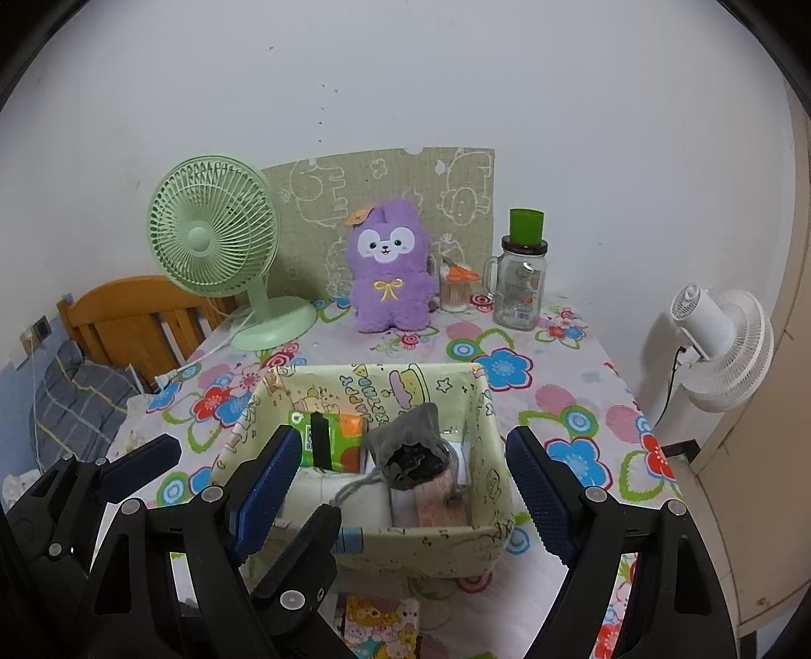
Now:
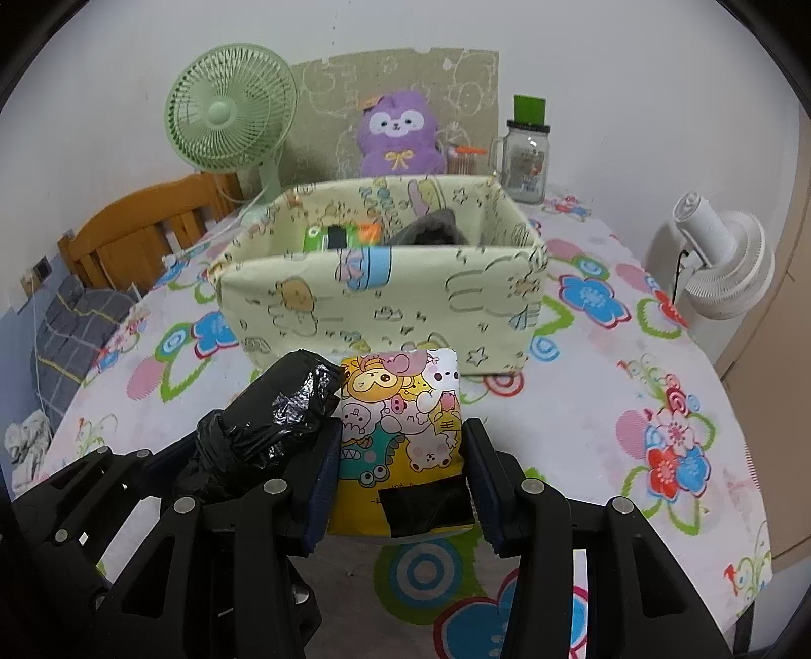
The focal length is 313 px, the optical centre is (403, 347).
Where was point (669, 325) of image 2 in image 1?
[652, 481]
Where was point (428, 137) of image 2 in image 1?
[419, 261]
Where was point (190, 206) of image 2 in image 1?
[183, 305]
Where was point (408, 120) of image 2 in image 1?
[398, 241]
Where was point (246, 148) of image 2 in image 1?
[229, 277]
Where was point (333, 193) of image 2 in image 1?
[314, 379]
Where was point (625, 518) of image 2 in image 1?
on the gripper
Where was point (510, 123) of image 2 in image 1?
[505, 243]
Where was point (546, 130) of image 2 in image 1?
[543, 250]
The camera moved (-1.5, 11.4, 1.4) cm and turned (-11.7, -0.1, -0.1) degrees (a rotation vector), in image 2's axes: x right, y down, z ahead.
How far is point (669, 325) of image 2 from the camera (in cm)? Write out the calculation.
Same point in image 1: (652, 481)
Lens distortion: too large to triangulate
Depth ≈ 23.5 cm
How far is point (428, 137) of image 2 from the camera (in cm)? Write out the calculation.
Same point in image 1: (419, 261)
Lens distortion: too large to triangulate
Depth ≈ 42.5 cm
